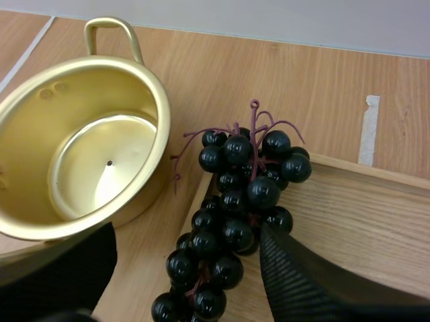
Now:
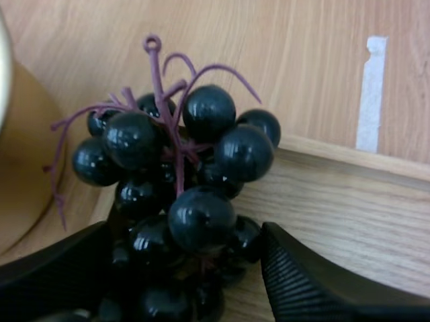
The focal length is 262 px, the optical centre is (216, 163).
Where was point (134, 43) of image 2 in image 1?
[212, 95]
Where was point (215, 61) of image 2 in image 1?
[265, 108]
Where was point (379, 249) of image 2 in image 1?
[371, 225]
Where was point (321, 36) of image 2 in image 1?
[335, 94]
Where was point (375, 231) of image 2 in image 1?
[368, 215]
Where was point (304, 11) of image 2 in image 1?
[324, 78]
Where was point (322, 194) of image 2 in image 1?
[335, 191]
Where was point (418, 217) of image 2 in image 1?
[397, 207]
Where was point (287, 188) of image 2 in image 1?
[312, 186]
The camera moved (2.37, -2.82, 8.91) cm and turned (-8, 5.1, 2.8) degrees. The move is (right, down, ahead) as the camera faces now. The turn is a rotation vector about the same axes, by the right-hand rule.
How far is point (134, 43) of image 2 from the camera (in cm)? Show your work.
Match in image 1: (212, 95)
Lens distortion: small
With the camera's turn undone = (212, 95) rotated by (8, -5.1, -2.8) degrees = (183, 55)
Shift in x = 183 - 134 = 49 px
Pixels from centre = 183 - 216 = -33 px
Depth = (focal length * move right - pixels from centre * move ahead) / shift = (262 * 2.37 - (-33) * 8.91) / 49 = (620.94 - (-294.03)) / 49 = 914.97 / 49 = 18.7 cm
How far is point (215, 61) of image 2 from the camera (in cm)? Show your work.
Match in image 1: (265, 108)
Lens distortion: small
With the camera's turn undone = (265, 108) rotated by (8, -5.1, -2.8) degrees = (239, 67)
Shift in x = 239 - 215 = 24 px
Pixels from centre = 239 - 216 = 23 px
Depth = (focal length * move right - pixels from centre * move ahead) / shift = (262 * 2.37 - 23 * 8.91) / 24 = (620.94 - 204.93) / 24 = 416.01 / 24 = 17.3 cm
